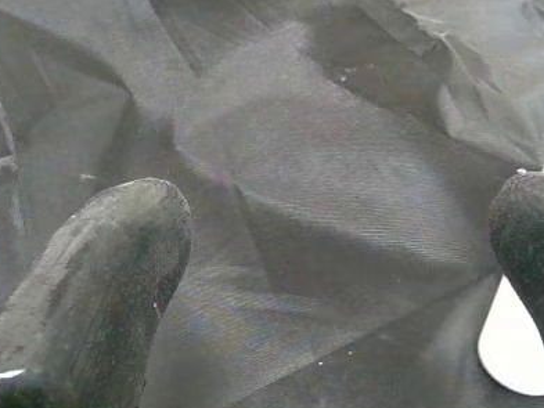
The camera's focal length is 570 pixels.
foreground pick, the point at 78,257 vs the point at 319,231: point at 78,257
more distant: the point at 154,119 or the point at 89,360: point at 154,119
the point at 330,374 distance from viewpoint (centimeters): 14.8
the point at 283,234 distance from viewpoint (centimeters): 16.2
the point at 154,119 → the point at 283,234 length (centimeters): 5.7
the point at 238,266 depth from viewpoint (centimeters): 16.1
